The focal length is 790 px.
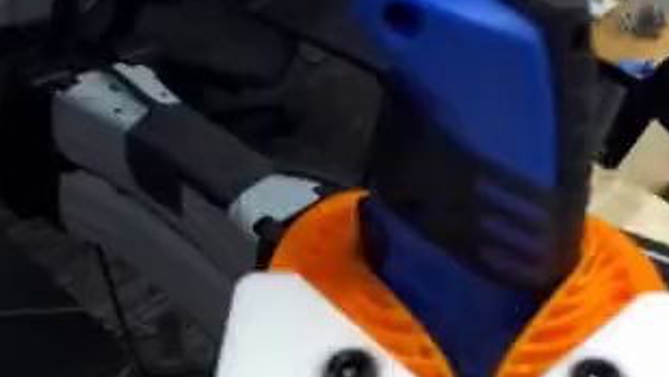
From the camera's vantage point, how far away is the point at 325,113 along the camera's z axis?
242.4 cm

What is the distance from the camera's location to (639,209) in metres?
0.857

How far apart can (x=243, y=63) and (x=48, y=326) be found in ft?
2.188

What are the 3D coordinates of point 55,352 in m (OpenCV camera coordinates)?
(-0.545, 0.322, 1.696)

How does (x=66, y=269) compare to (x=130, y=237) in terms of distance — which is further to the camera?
(x=66, y=269)

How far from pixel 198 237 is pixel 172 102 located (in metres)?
0.091

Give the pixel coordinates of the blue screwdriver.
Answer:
(464, 126)

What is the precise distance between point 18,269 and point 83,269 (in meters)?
0.128

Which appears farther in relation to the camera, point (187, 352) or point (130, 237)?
point (187, 352)

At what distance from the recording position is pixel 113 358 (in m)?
1.702

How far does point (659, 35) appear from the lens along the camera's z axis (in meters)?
1.498

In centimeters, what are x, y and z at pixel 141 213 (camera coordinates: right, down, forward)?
(-12.1, 1.5, 53.3)

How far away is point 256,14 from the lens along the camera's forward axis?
111.5 cm

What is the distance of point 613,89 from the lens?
1.898m

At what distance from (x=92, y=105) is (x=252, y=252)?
0.489ft

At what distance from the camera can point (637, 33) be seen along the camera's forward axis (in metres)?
1.488

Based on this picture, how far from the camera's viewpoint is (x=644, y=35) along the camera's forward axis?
1.486m
